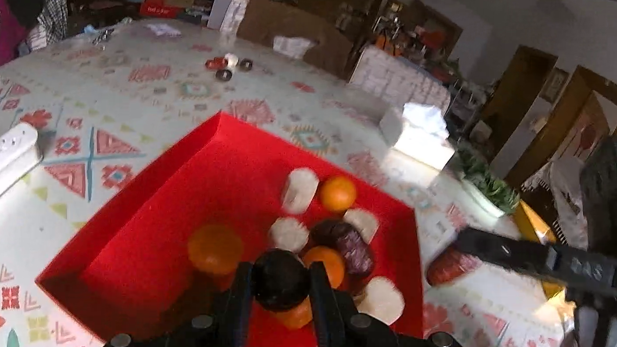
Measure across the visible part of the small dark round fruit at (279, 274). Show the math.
Actual size ≈ 2.6 cm
Opposite edges: (277, 248), (284, 311)
Size in pixels = √((284 - 277)² + (311 - 248)²) = 63 px
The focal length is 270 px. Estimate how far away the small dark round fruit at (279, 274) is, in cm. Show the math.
Depth = focal length × actual size / size in pixels = 270 × 2.6 / 63 = 11.1 cm
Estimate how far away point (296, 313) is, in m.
0.15
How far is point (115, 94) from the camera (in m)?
0.28
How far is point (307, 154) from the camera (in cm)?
26.0
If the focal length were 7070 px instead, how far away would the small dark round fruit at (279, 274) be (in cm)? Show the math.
Depth = focal length × actual size / size in pixels = 7070 × 2.6 / 63 = 291.8 cm
